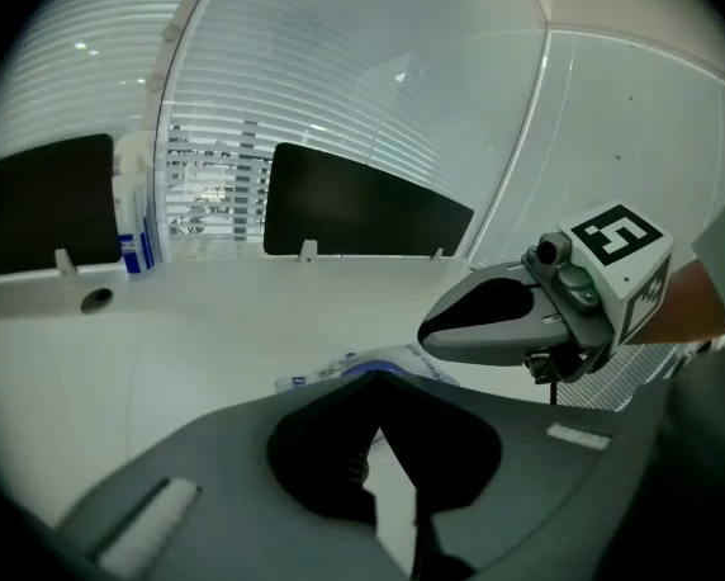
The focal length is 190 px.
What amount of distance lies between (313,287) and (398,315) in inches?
7.07

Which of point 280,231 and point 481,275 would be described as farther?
point 280,231

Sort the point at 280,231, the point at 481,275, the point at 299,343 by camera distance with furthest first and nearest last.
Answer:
1. the point at 280,231
2. the point at 299,343
3. the point at 481,275

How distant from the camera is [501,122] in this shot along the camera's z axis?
503 millimetres

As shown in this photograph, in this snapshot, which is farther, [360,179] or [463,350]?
[360,179]

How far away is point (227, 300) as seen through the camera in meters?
0.286

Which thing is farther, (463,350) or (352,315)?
(352,315)

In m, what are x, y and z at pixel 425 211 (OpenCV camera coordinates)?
(0.199, -0.255, 0.562)

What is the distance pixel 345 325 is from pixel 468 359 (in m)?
0.223

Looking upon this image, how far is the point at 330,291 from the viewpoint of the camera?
385mm

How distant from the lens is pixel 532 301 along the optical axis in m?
0.107

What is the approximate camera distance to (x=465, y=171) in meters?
0.585

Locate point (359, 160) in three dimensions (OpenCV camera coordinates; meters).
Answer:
(-0.012, -0.305, 0.395)

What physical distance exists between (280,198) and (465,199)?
708 mm

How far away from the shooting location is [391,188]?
1.483 feet

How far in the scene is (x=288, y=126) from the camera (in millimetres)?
286

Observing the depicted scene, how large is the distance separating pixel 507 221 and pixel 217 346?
116.7 centimetres

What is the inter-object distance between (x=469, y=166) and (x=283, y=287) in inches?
29.68

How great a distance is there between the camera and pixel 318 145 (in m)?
0.334

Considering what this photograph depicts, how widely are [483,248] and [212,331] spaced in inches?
45.37

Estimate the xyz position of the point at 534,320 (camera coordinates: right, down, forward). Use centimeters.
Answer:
(11.0, 2.1, 9.6)

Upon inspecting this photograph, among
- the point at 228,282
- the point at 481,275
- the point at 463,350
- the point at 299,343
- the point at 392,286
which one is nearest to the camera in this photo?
the point at 463,350

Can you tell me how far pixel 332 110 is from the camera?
0.301m
